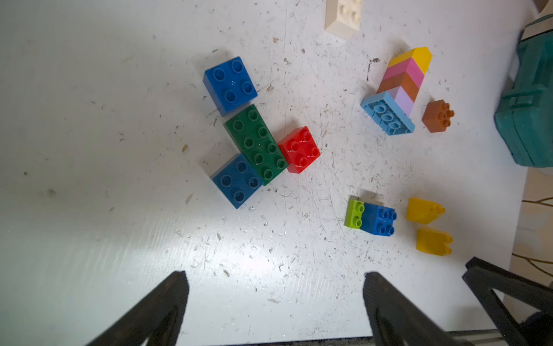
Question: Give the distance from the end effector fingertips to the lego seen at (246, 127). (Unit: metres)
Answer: 0.116

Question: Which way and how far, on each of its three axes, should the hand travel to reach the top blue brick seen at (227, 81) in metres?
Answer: left 0.037, up 0.080, forward 0.103

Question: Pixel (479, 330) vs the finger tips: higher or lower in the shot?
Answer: lower

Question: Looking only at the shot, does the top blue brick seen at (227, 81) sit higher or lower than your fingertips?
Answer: higher

